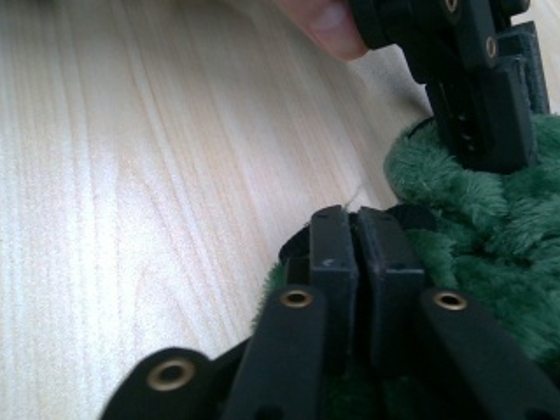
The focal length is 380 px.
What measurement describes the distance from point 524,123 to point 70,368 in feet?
0.472

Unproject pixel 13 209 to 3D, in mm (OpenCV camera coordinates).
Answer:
(-89, 0, 135)

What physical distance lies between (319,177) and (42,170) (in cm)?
9.7

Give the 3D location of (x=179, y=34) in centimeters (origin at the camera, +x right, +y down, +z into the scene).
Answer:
(-4.2, -7.5, 16.5)

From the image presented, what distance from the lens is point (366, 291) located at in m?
0.076

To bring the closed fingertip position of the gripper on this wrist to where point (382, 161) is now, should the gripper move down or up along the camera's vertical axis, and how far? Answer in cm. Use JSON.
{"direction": "up", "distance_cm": 2.4}

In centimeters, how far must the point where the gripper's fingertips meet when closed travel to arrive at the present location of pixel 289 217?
2.4

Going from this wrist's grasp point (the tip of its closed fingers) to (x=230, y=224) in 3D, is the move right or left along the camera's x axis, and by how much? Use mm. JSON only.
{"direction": "left", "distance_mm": 35}

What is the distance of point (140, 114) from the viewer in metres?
0.149

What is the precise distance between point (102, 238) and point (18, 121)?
61 millimetres

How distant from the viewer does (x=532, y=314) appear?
0.225 feet

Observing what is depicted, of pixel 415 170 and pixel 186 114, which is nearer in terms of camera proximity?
pixel 415 170

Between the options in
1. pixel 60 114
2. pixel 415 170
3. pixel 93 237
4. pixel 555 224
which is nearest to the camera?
pixel 555 224

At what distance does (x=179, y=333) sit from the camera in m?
0.116

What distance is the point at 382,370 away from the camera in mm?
74

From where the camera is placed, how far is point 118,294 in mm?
121

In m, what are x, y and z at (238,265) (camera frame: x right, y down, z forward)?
(-0.013, 0.018, 0.124)

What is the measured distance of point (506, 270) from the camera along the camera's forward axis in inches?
3.06

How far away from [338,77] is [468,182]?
0.268 ft

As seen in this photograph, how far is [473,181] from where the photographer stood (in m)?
0.091

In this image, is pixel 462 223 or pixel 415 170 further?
pixel 415 170

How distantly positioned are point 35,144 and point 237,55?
0.271 ft

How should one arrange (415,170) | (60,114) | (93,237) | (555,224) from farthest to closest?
(60,114) > (93,237) > (415,170) > (555,224)

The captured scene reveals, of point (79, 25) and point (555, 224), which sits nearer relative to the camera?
point (555, 224)

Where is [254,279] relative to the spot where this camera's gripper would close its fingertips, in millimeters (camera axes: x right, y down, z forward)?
(-26, 15, 10)

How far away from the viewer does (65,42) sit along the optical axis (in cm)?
16.5
